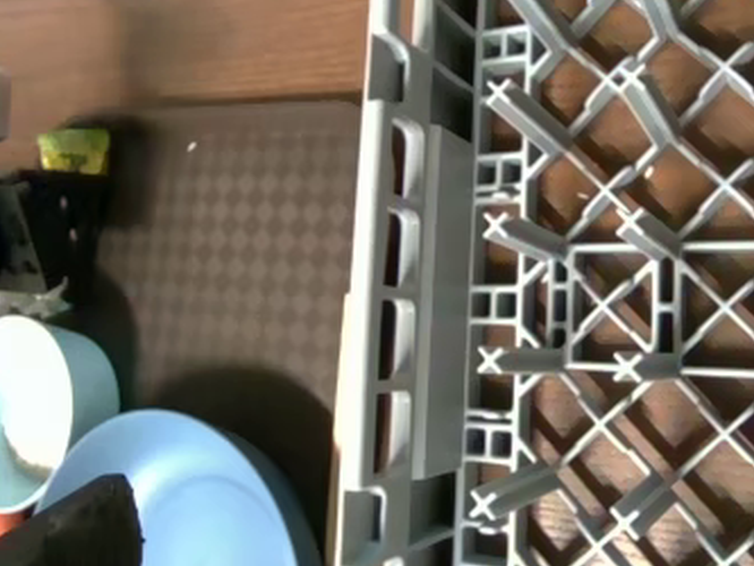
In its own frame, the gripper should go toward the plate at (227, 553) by one hundred forty-four millimetres to the left and two hundred fifty-four millimetres down.
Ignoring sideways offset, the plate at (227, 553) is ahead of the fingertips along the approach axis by two hundred forty-one millimetres.
